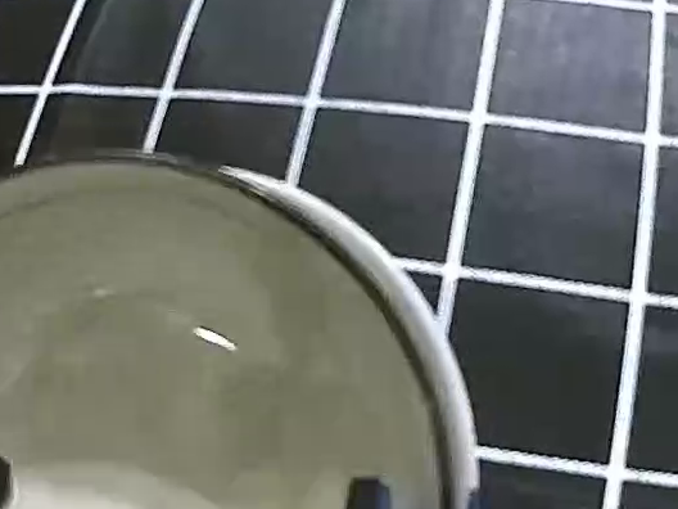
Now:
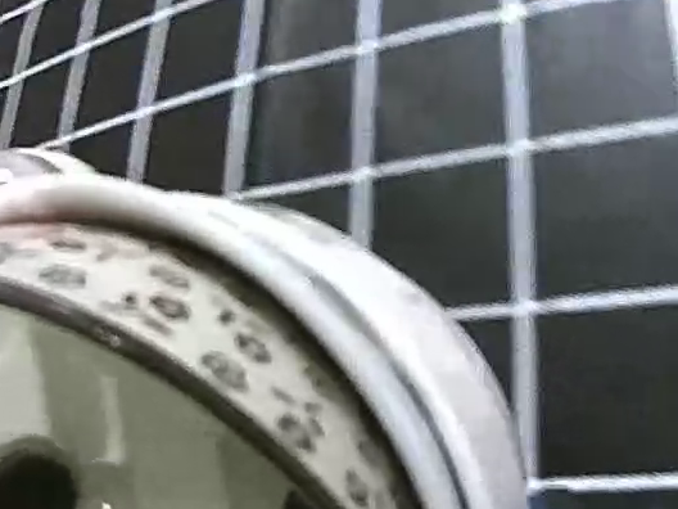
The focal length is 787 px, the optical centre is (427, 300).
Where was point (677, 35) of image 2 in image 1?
[487, 38]
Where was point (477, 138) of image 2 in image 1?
[279, 85]
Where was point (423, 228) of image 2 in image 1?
[208, 154]
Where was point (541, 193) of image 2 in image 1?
[314, 147]
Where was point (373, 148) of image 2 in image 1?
[178, 70]
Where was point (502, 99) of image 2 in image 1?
[315, 56]
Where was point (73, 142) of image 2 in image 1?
out of view
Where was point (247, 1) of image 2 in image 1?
out of view
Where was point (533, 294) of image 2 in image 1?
hidden
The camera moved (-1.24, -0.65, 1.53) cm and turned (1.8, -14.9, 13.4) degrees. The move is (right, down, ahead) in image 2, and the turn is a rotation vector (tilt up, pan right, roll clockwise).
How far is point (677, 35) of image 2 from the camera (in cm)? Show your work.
In image 1: (487, 38)
Lens distortion: too large to triangulate
Estimated depth ≈ 20.5 cm
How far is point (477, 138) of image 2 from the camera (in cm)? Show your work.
In image 1: (279, 85)
Lens distortion: too large to triangulate
Estimated depth ≈ 22.4 cm
